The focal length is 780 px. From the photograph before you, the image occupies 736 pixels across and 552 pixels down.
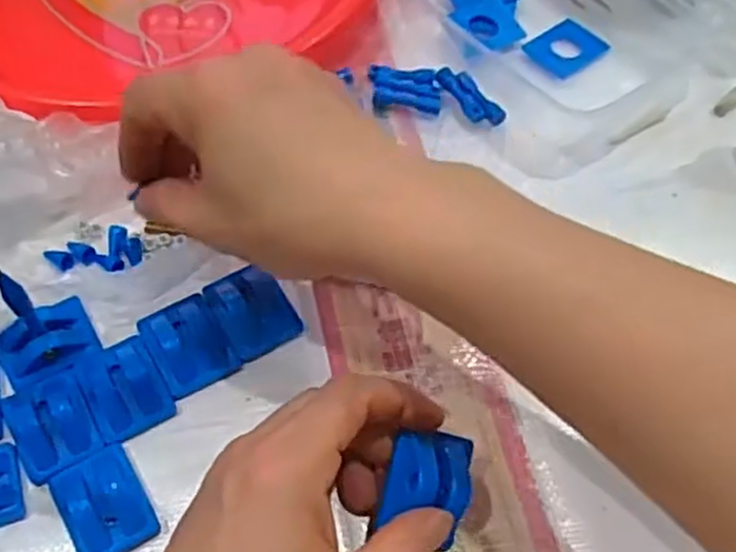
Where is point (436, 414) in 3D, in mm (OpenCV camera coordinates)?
(25, 53, 301)

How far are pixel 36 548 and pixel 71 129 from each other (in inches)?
7.55

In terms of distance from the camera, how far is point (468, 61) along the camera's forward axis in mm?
455

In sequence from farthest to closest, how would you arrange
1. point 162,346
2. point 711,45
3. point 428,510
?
point 711,45 → point 162,346 → point 428,510

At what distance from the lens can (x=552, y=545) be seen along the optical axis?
0.318m

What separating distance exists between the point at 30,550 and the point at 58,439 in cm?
4.6

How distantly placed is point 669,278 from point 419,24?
28.4 centimetres

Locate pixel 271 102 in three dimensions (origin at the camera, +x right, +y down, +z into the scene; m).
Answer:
(-0.034, -0.059, 0.267)

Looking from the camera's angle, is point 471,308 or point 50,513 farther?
point 50,513

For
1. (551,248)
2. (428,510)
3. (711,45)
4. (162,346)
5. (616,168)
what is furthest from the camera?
(711,45)

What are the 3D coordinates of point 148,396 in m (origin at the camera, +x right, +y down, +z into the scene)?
(-0.097, 0.053, 0.336)

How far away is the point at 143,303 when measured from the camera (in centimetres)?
35.4

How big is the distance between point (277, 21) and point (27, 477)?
0.973ft

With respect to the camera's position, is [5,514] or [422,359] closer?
[5,514]

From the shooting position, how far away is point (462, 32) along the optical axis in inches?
18.27

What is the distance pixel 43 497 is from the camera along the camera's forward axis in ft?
1.041

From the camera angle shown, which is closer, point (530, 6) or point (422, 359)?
point (422, 359)

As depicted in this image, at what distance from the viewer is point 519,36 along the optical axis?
0.465 metres

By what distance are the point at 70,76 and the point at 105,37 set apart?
0.132ft

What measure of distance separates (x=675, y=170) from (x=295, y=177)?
9.68 inches

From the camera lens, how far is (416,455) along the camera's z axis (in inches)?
11.81

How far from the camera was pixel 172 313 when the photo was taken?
357mm

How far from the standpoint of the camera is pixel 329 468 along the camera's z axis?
265mm
